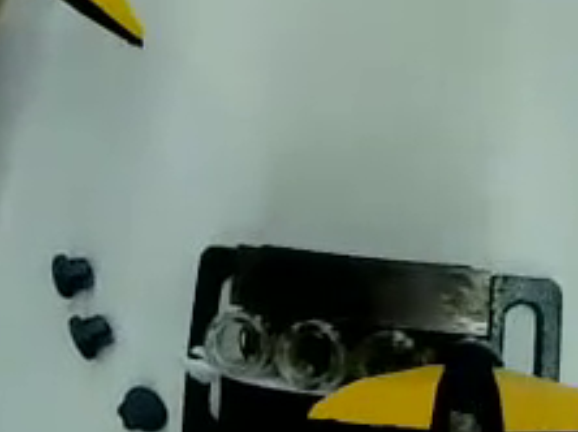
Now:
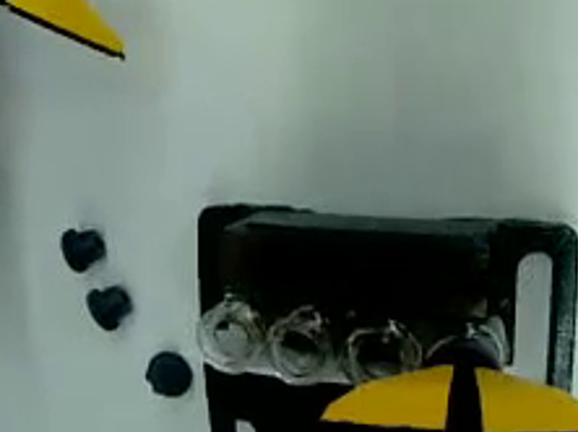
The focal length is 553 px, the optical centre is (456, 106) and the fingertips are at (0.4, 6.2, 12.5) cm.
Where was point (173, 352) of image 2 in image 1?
[149, 388]
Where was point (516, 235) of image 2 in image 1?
[505, 281]
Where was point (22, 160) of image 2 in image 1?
[17, 182]
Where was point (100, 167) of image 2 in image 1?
[98, 198]
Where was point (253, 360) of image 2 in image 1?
[256, 370]
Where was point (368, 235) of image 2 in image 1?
[375, 258]
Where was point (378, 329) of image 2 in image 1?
[388, 336]
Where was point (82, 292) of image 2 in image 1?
[63, 317]
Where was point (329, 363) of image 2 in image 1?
[340, 369]
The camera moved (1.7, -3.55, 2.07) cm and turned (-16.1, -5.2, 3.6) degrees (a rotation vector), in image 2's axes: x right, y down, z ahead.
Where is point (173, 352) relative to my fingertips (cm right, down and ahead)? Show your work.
Same point in image 1: (149, 388)
Lens distortion: too large to triangulate
Depth by eye ~ 18.5 cm
Right of the camera ~ -11.4 cm
Down from the camera ~ 9.9 cm
From the fingertips = (right, down, depth) - fingertips = (-11.4, 9.9, 18.5) - (0.4, 6.2, 12.5) = (-11.8, 3.7, 6.0) cm
If I closed now, would that point be between the fingertips? no
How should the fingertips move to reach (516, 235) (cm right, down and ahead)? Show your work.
Same point in image 1: (505, 281)
Lens distortion: small
Without the rotation = (505, 281) rotated by (16.1, 5.2, -3.6) degrees = (559, 116)
Shift in y = 116 - 235 = -119 px
Pixels from centre = 116 - 106 = 10 px
Depth = (focal length * move down - pixels from centre * move ahead) / shift = (553 * (-3.55) - 10 * 2.07) / (-119) = (-1963.15 - 20.7) / (-119) = -1983.85 / (-119) = 16.7 cm
Right of the camera ~ 1.9 cm
Down from the camera ~ 4.0 cm
From the fingertips = (right, down, depth) - fingertips = (1.9, 4.0, 16.7) - (0.4, 6.2, 12.5) = (1.5, -2.2, 4.2) cm
If I closed now, would that point be between the fingertips? no
